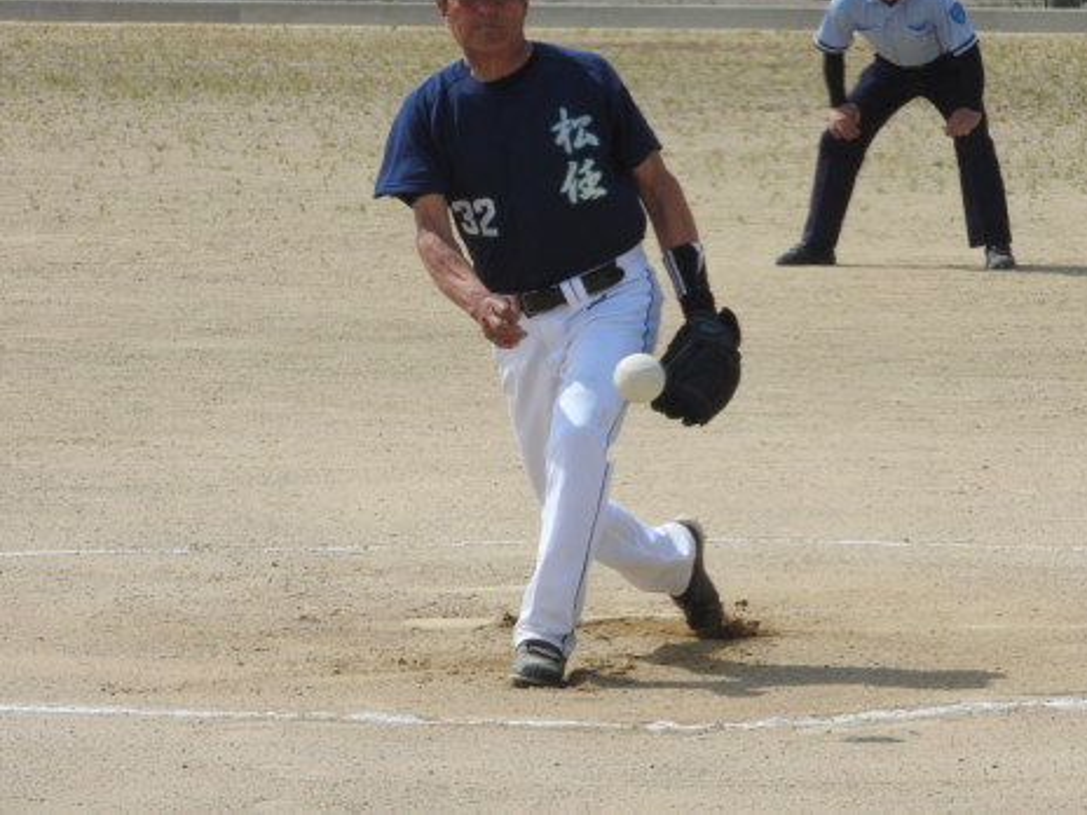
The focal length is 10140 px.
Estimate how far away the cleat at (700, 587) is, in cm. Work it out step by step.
Opposite edges: (679, 520), (711, 636)
Actual span ≈ 26.2 cm
Apparent span = √((711 - 679)² + (636 - 520)²) = 120 px
Distance from the camera = focal length · actual span / apparent span = 10140 · 26.2 / 120 = 2213.9 cm
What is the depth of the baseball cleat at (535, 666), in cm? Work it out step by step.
Opposite edges: (511, 663), (567, 663)
Actual span ≈ 11.5 cm
Apparent span = 567 - 511 = 56 px
Distance from the camera = focal length · actual span / apparent span = 10140 · 11.5 / 56 = 2082.3 cm
